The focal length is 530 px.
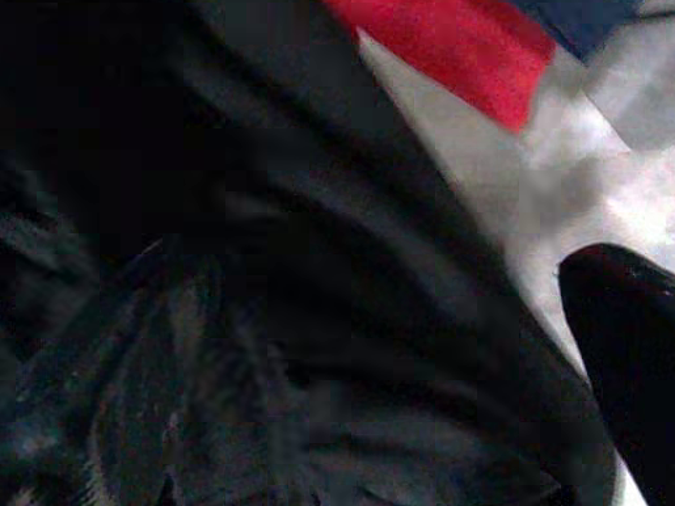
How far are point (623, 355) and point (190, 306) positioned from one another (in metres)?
0.070

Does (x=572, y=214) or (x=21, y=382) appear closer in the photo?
(x=21, y=382)

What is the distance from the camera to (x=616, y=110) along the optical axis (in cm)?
78.3

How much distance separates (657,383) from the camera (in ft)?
0.244

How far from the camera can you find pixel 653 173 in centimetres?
72.2

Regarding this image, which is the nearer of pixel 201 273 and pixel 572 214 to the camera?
pixel 201 273

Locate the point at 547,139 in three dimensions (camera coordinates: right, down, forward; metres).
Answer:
(0.334, -0.181, 0.822)

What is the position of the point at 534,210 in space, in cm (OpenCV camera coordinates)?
(29.9, -6.6, 79.2)

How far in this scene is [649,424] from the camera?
0.076 metres

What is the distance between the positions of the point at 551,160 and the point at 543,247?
0.144 metres

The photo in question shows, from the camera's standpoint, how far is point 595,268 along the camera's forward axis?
91 mm

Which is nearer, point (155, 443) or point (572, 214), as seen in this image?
point (155, 443)

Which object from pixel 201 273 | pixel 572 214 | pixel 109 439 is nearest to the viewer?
pixel 109 439

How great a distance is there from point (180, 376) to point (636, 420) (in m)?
0.068

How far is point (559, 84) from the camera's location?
2.782 ft

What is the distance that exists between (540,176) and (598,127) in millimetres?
112

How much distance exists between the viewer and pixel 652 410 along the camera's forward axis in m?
0.076

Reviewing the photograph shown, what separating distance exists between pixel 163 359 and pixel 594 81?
35.90 inches

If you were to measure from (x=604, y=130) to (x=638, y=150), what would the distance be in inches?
2.33

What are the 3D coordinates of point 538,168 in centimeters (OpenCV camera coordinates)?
(31.5, -13.3, 81.2)

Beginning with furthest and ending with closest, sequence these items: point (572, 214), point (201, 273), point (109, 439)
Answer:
1. point (572, 214)
2. point (201, 273)
3. point (109, 439)

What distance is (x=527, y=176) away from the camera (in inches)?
32.19

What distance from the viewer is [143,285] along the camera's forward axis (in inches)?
2.99
